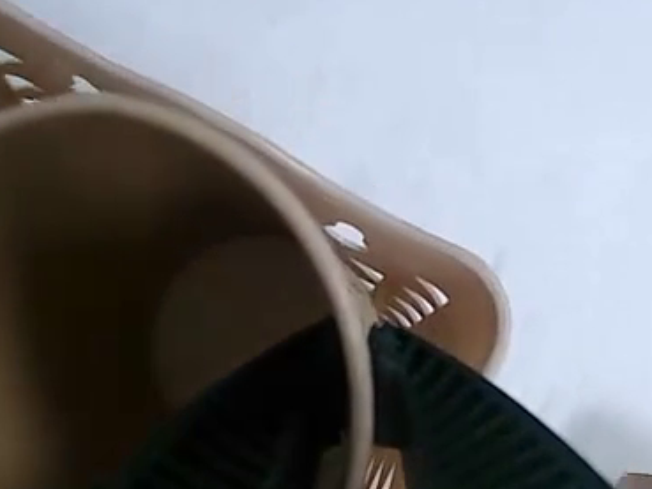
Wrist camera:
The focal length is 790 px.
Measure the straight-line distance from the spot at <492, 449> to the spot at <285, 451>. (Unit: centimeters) 2.7 cm
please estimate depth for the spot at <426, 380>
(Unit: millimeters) 118 mm
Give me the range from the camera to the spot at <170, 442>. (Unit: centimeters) 10.5 cm
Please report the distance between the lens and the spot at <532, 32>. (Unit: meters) 0.360 m
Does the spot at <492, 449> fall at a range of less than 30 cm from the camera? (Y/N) Y
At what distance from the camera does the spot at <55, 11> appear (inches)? 13.9 in
